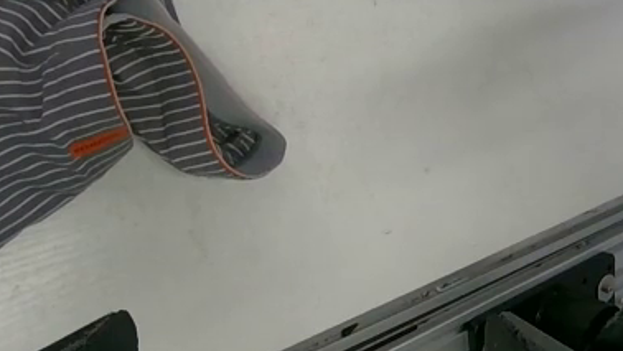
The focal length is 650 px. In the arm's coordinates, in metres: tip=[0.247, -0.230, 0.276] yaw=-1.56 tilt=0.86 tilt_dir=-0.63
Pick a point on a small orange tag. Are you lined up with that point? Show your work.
Small orange tag: at (94, 144)
Going straight down, the gripper lands at: (75, 193)
Error right in the picture ~ 0.006 m
Error up in the picture ~ 0.027 m
Picture right, in the arm's axes = (cos(yaw), sin(yaw)) = (cos(-1.56), sin(-1.56)) = (0.011, -1.000)
Picture up, in the arm's axes = (-sin(yaw), cos(yaw)) = (1.000, 0.011)
Move = error right * picture right + error up * picture up = 0.006 * (0.011, -1.000) + 0.027 * (1.000, 0.011) = (0.027, -0.006) m
New position = tip + move = (0.247, -0.230) + (0.027, -0.006) = (0.274, -0.236) m
Length of the move = sqrt(0.027**2 + (-0.006)**2) = 0.028 m
Lined up (within 0.02 m)? 0.028 >= 0.02, so no
